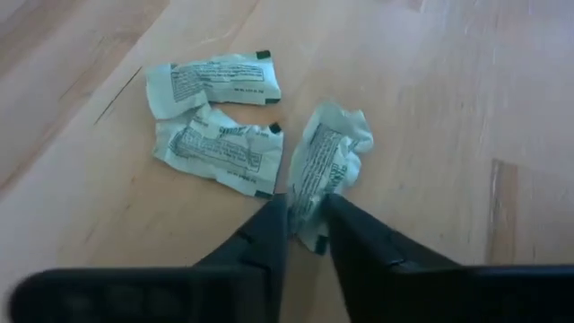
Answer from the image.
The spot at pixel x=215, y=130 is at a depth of 117 millimetres.
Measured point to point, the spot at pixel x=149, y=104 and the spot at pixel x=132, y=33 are 59 millimetres apart.
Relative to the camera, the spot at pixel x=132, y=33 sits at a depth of 149 millimetres.
